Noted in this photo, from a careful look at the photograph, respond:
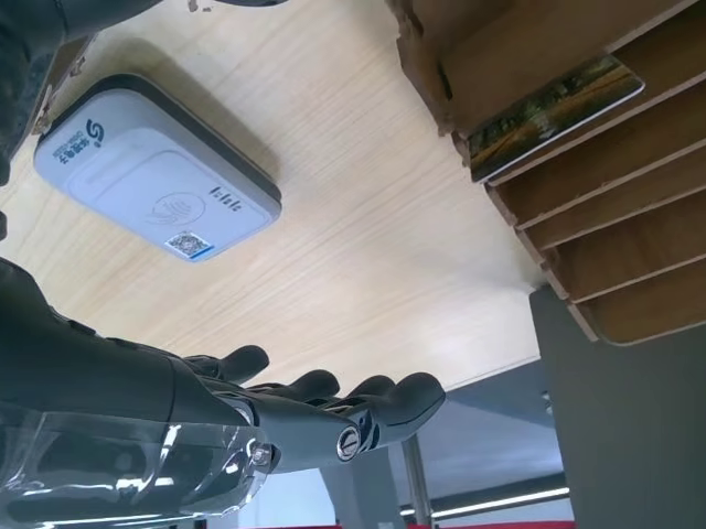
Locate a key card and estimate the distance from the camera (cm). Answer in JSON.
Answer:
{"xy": [553, 116], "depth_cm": 15.3}

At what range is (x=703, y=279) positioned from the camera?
8.63 inches

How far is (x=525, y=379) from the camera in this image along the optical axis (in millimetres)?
3150

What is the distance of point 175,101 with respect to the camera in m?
0.243

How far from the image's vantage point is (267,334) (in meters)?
0.503

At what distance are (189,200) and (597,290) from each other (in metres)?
0.218

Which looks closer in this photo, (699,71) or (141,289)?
(699,71)

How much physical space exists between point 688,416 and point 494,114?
240 mm

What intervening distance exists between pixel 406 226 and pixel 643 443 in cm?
21.0

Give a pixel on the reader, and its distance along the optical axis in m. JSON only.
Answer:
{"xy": [156, 182], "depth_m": 0.257}

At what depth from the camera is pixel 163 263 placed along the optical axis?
37.7 cm

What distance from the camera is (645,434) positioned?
0.996 feet

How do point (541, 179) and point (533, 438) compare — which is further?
point (533, 438)

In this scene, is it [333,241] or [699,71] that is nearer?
[699,71]

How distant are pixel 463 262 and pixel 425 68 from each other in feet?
0.861

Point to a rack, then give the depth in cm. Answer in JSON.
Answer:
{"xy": [654, 144], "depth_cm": 18.3}

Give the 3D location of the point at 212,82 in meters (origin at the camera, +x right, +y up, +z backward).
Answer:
(-0.073, 0.095, -0.243)

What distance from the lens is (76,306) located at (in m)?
0.416

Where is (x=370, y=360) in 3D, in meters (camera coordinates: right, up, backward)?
(0.021, -0.122, -0.599)

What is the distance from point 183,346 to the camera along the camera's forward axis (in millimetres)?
508
